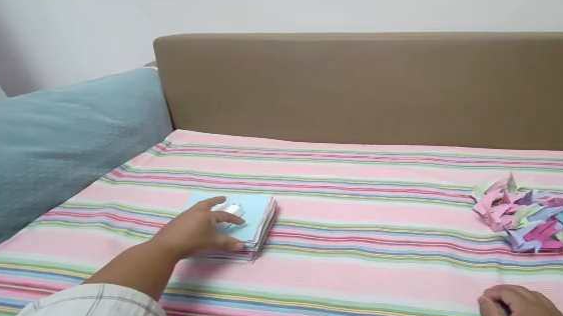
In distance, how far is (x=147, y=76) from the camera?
1026mm

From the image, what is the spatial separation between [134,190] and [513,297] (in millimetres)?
701

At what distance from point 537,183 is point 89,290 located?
734mm

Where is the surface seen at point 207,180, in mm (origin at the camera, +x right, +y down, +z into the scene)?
(-158, 68, 750)

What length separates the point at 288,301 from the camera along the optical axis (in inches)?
16.04

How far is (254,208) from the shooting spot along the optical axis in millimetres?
541

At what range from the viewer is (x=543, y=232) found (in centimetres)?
42.3

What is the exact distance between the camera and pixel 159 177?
778 millimetres

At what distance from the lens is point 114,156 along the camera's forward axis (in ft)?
2.712

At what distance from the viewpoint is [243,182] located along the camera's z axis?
0.728m

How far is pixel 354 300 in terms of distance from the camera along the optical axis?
39.8cm

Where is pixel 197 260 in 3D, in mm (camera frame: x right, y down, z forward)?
(-121, 204, 507)

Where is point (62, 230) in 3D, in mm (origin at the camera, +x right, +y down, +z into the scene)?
(-361, 162, 604)

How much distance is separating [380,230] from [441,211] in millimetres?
135

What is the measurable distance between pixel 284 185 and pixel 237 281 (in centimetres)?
29.7

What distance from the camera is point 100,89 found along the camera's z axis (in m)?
0.914
